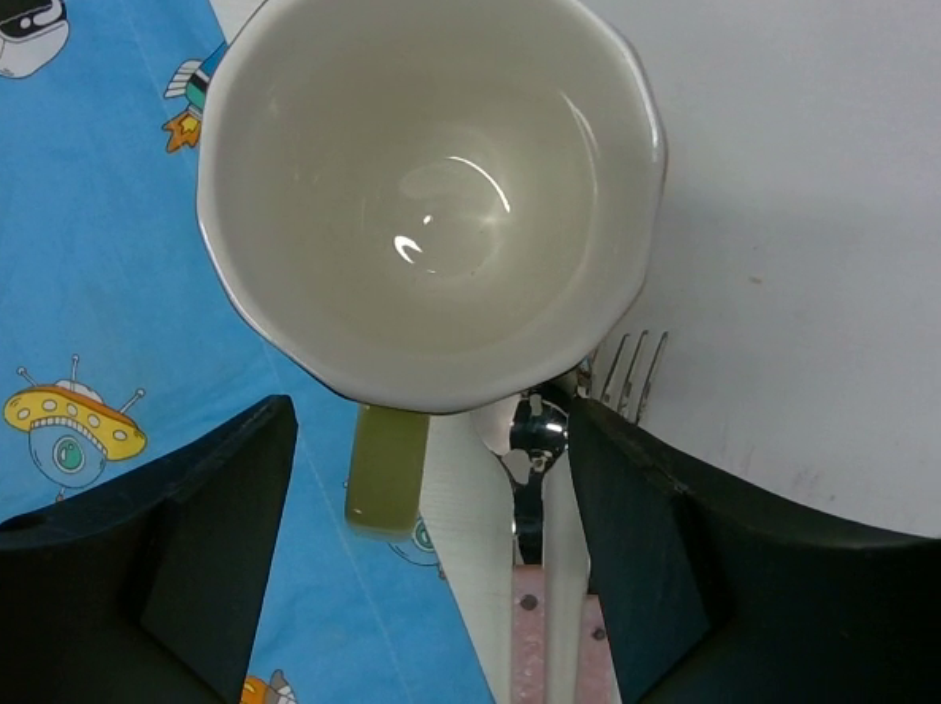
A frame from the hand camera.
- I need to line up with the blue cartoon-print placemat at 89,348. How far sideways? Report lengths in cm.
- Left 12.5 cm.
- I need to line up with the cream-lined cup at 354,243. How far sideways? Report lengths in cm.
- Left 1.4 cm.
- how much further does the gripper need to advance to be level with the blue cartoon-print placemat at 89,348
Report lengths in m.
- About 0.059 m.
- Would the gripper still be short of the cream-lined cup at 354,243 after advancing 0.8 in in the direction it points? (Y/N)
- N.
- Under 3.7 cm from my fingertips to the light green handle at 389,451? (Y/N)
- Y.
